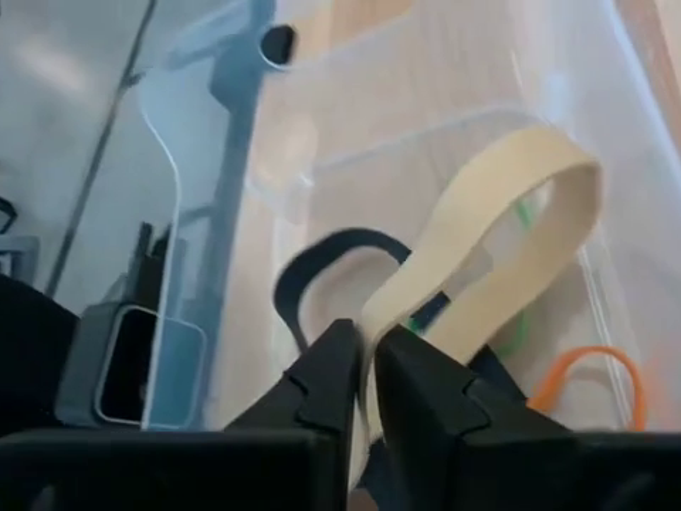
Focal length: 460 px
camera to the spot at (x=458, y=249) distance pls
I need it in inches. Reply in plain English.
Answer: Its depth is about 4.0 inches.
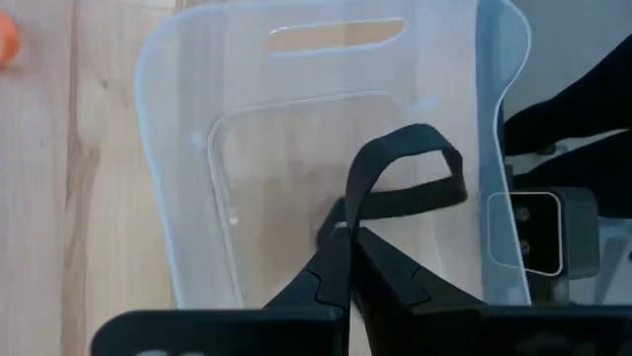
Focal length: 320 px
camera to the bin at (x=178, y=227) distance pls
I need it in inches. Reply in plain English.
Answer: Its depth is about 6.2 inches.
